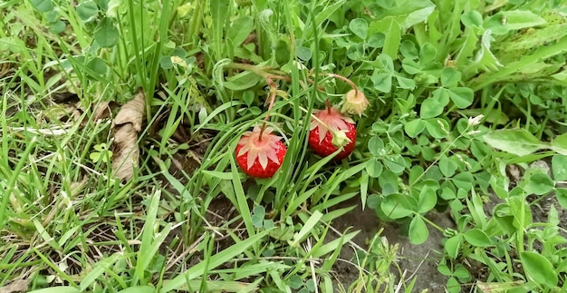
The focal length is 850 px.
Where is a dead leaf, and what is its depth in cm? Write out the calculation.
Pixel: (128, 138)
Edges: (121, 179), (140, 91)
Size in pixels = sqrt((140 - 121)**2 + (179 - 91)**2) = 90 px
Physical size ~ 4.1 cm
Depth = focal length * physical size / size in pixels = 850 * 4.1 / 90 = 38.7 cm
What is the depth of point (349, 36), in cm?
40.2
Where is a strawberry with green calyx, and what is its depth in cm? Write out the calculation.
Pixel: (331, 132)
Edges: (320, 110), (344, 157)
Size in pixels = sqrt((344 - 320)**2 + (157 - 110)**2) = 53 px
Physical size ~ 2.3 cm
Depth = focal length * physical size / size in pixels = 850 * 2.3 / 53 = 36.9 cm
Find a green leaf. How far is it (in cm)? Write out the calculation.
Pixel: (512, 21)
Edges: (483, 24), (542, 18)
Size in pixels = sqrt((542 - 483)**2 + (24 - 18)**2) = 59 px
Physical size ~ 2.9 cm
Depth = focal length * physical size / size in pixels = 850 * 2.9 / 59 = 41.8 cm
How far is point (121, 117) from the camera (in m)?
0.387
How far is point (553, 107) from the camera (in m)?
0.422
